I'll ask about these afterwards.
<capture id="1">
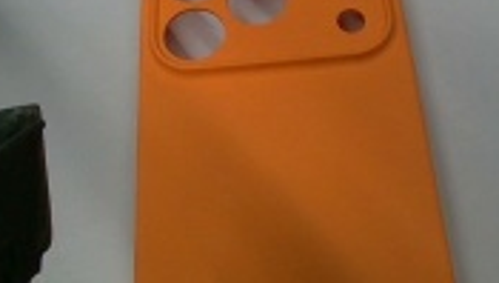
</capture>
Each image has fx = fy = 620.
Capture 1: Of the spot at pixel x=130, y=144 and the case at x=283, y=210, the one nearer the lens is the case at x=283, y=210.
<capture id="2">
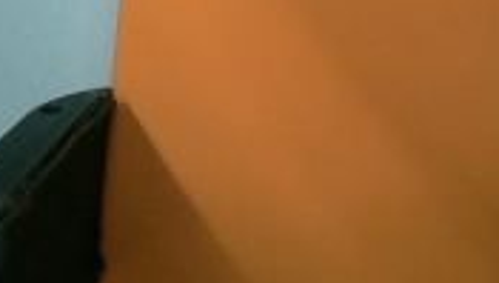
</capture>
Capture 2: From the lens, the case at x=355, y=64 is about 8.4 centimeters away.
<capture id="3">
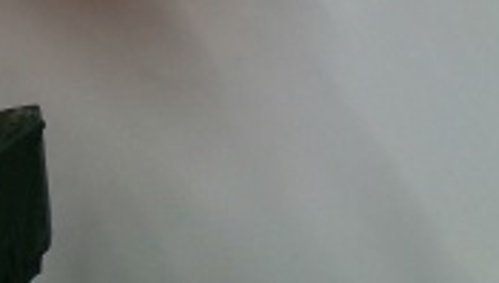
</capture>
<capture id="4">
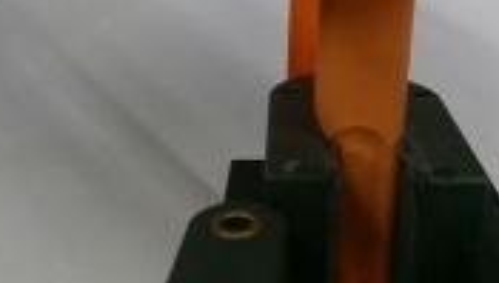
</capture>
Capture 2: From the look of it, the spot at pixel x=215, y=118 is 8.5 centimeters from the camera.
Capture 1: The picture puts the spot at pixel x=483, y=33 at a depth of 17.6 centimeters.
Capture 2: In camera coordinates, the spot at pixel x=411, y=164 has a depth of 8.1 centimeters.
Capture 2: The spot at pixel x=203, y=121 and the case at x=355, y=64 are 2.2 centimeters apart.
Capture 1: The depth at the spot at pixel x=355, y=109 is 16.0 centimeters.
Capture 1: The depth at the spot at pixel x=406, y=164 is 15.4 centimeters.
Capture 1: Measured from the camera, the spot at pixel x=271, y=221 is 15.3 centimeters away.
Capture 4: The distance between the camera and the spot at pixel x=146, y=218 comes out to 18.9 centimeters.
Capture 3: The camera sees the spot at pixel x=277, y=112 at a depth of 17.3 centimeters.
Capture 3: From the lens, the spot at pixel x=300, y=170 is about 16.9 centimeters away.
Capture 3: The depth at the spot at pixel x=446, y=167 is 19.3 centimeters.
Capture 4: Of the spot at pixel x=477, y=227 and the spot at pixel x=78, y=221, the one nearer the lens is the spot at pixel x=477, y=227.
